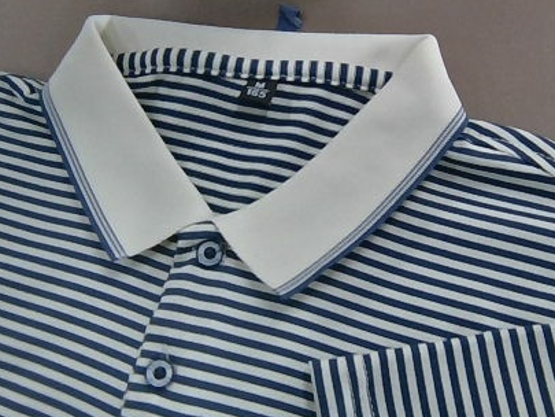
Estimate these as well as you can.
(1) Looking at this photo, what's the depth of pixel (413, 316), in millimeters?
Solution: 245mm
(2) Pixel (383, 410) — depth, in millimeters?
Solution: 235mm
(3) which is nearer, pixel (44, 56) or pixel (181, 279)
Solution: pixel (181, 279)
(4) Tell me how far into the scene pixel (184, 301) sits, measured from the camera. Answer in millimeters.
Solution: 260mm
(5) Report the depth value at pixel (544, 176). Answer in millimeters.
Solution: 248mm
